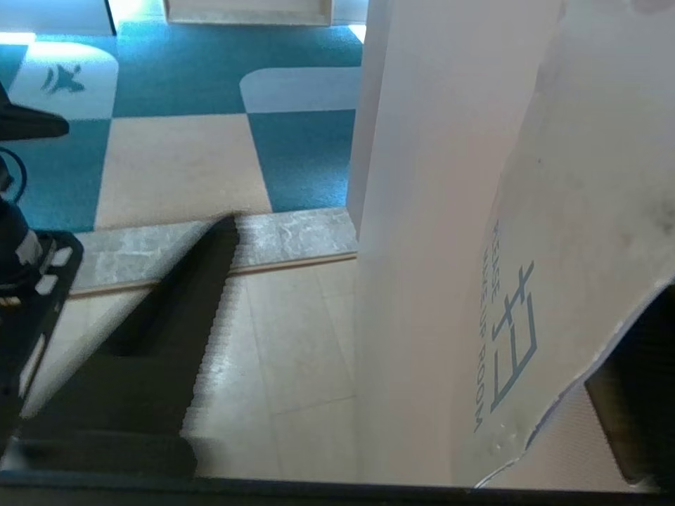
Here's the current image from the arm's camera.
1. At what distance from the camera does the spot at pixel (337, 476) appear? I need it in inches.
about 36.9 inches
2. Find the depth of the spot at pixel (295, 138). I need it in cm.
about 187.2 centimeters
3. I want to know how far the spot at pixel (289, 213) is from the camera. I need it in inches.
about 60.0 inches
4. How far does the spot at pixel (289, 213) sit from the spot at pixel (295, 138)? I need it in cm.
about 48.5 centimeters
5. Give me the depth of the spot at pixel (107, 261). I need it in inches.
about 51.6 inches
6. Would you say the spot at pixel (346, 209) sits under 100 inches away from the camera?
yes
